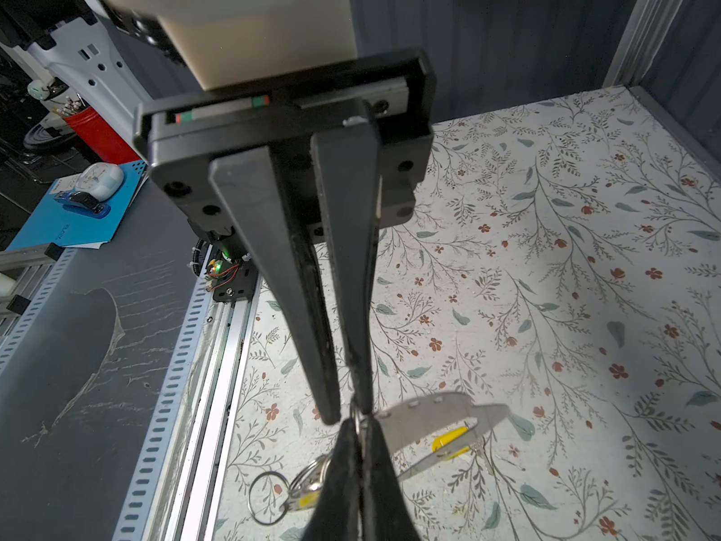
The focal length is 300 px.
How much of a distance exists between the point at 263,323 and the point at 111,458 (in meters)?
0.248

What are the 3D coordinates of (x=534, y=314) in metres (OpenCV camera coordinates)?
(0.226, 0.053, 0.394)

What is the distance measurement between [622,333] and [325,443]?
376 millimetres

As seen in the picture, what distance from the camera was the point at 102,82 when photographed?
1.050 feet

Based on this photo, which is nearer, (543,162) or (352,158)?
(352,158)

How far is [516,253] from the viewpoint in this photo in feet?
1.456

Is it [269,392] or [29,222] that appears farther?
[29,222]

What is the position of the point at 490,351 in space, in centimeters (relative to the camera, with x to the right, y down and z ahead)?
(16.4, 9.5, 38.2)

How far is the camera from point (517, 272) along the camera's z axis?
0.428m

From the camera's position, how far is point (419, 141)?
115 mm

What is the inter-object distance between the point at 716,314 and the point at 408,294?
35.6cm

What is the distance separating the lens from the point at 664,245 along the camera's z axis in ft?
1.324

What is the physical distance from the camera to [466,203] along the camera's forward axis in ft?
1.683

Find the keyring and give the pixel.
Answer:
(308, 475)

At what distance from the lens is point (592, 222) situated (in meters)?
0.444

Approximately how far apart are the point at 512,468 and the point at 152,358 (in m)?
0.512

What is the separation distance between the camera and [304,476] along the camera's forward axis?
1.150 feet

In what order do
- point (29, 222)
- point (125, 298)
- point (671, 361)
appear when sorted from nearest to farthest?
point (671, 361), point (125, 298), point (29, 222)
